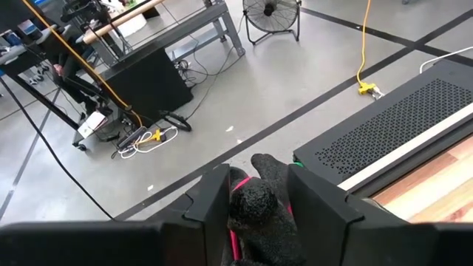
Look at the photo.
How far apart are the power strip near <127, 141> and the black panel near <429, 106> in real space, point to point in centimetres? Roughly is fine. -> 223 cm.
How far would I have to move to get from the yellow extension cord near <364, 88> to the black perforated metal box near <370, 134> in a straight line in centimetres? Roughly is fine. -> 120 cm.
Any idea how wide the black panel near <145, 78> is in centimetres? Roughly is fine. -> 51 cm.
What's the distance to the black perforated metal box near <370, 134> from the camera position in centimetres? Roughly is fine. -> 59 cm.
